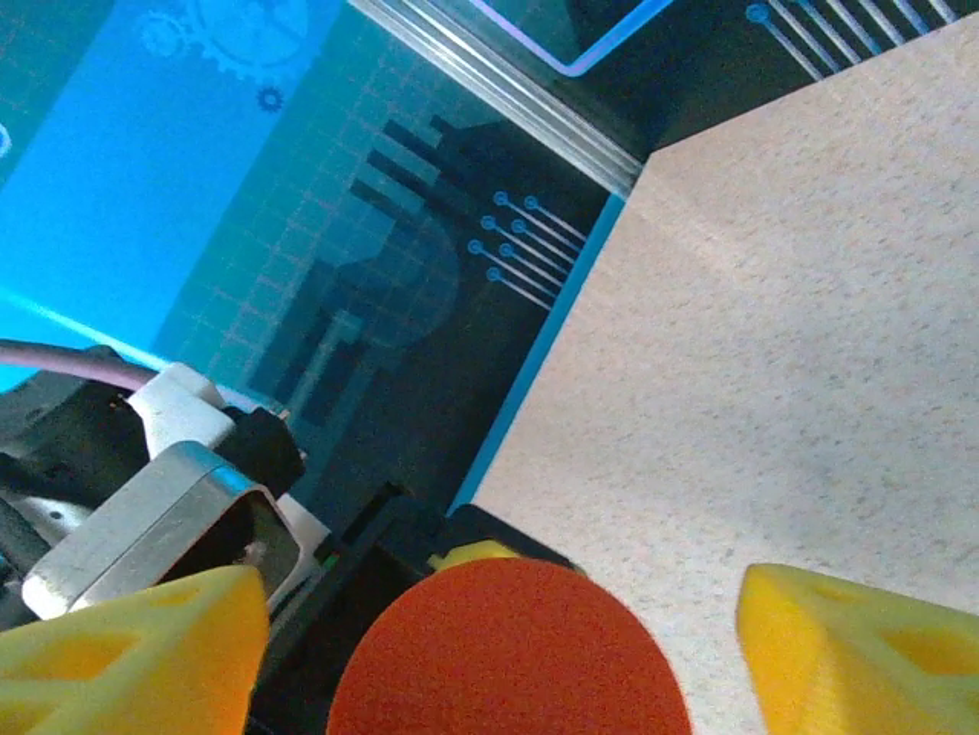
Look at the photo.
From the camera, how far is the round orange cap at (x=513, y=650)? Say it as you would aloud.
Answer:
Three inches.
